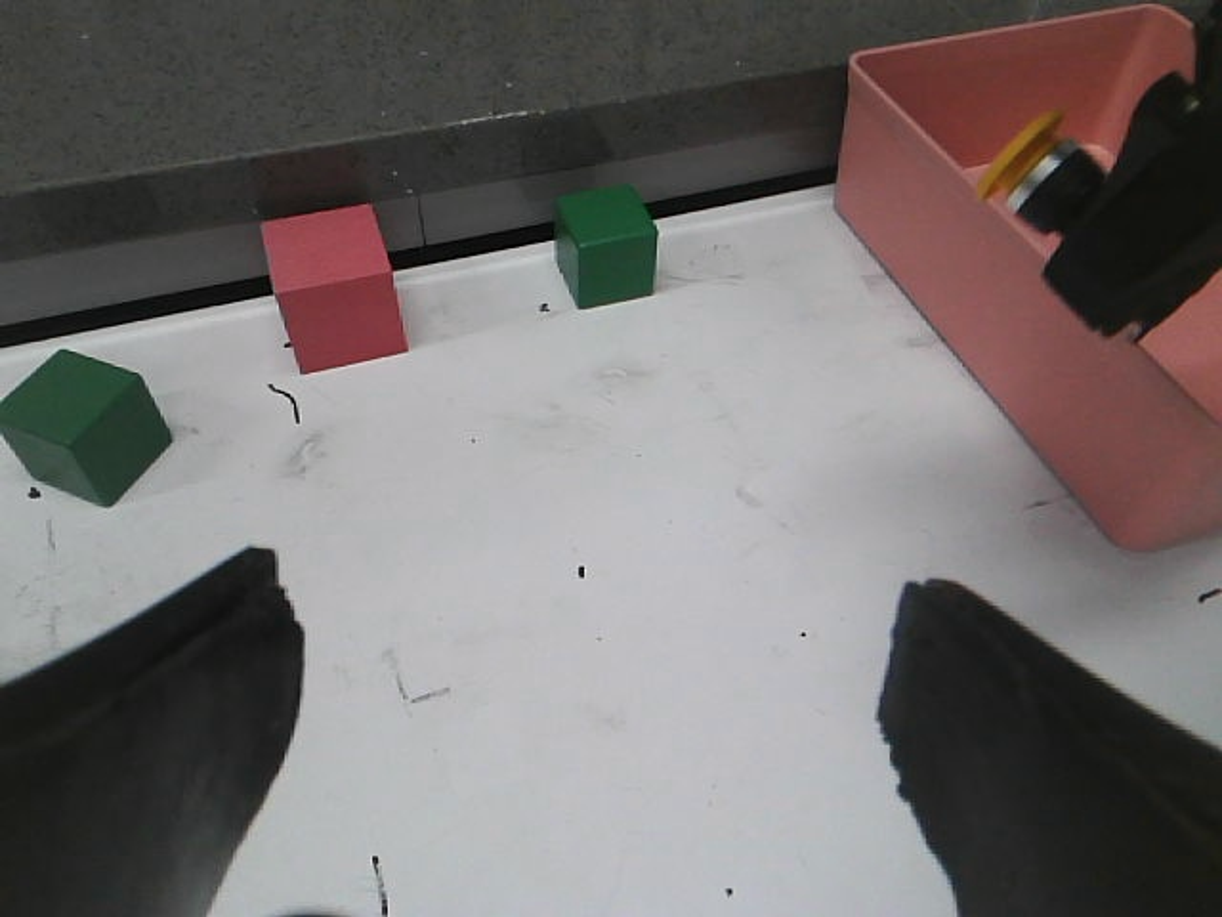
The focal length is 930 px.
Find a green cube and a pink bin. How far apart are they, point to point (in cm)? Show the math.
Green cube: pixel (83, 425), depth: about 42.8 cm
Pink bin: pixel (1121, 419), depth: about 42.4 cm
Gap across the image: about 46.8 cm
Depth gap = 42.8 - 42.4 = 0.4 cm
Straight-line distance = sqrt(gap across the image^2 + depth gap^2) = sqrt(46.8^2 + 0.4^2) = 46.8 cm
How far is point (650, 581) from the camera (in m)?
0.44
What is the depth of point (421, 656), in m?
0.41
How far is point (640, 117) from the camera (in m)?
0.55
